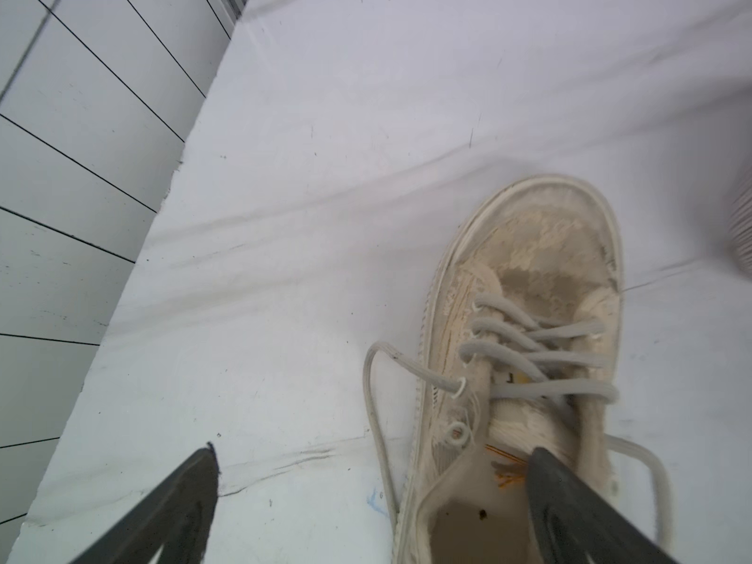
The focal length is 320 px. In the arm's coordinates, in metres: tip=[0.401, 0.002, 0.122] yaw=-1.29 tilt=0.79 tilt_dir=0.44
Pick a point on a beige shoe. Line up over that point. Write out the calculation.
Beige shoe: pixel (532, 273)
Where the gripper would land: (389, 425)
Gap right in the picture ≈ 0.080 m
Gap up in the picture ≈ 0.072 m
Picture right, in the arm's axes = (cos(yaw), sin(yaw)) = (cos(-1.29), sin(-1.29)) = (0.277, -0.961)
Picture up, in the arm's axes = (-sin(yaw), cos(yaw)) = (0.961, 0.277)
Move = gap right × picture right + gap up × picture up = 0.080 × (0.277, -0.961) + 0.072 × (0.961, 0.277) = (0.091, -0.057) m
Goal = tip + move = (0.401, 0.002) + (0.091, -0.057) = (0.492, -0.055) m
Length of the move = √(0.091² + (-0.057)²) = 0.107 m
Lined up before the move (within 0.02 m)? 0.107 ≥ 0.02, so no
